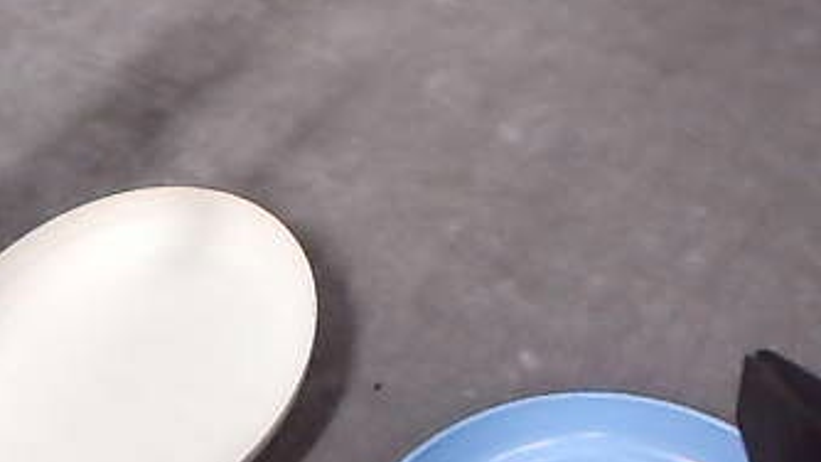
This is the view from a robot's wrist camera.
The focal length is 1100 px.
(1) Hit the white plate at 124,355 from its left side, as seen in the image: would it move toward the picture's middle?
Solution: yes
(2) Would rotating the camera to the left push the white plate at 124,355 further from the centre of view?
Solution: no
